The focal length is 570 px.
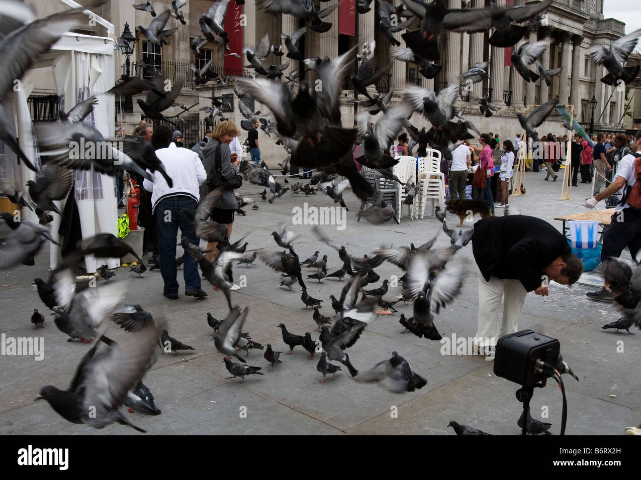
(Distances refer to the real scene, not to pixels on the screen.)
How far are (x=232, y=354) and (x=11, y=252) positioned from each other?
2374 millimetres

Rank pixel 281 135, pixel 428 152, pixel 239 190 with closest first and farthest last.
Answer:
1. pixel 281 135
2. pixel 428 152
3. pixel 239 190

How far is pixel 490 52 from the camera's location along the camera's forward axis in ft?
136

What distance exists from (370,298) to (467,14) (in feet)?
8.54

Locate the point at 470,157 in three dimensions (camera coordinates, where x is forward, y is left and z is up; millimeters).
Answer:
(16088, -4264, 2332)

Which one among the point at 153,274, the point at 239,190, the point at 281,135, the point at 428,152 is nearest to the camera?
the point at 281,135

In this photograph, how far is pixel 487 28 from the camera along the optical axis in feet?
14.9

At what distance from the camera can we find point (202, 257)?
554 centimetres

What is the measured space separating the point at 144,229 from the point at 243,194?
8564 millimetres

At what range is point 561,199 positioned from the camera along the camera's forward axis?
18.2 metres

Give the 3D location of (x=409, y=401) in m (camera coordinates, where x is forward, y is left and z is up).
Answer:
(4.60, -0.73, -1.32)

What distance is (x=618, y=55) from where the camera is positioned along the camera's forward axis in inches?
249

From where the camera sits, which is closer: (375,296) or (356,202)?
(375,296)

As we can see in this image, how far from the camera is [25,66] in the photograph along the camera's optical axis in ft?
9.75

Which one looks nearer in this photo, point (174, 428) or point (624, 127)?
point (174, 428)

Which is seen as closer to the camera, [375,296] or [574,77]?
[375,296]

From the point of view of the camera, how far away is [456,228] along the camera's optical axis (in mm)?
11459

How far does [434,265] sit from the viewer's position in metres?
5.65

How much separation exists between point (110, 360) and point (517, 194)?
18.7 m

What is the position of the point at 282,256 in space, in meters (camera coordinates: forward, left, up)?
(7.53, 0.50, -0.22)

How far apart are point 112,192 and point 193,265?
80.3 inches

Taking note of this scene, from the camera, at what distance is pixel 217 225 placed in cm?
703

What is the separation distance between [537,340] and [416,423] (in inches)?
54.3
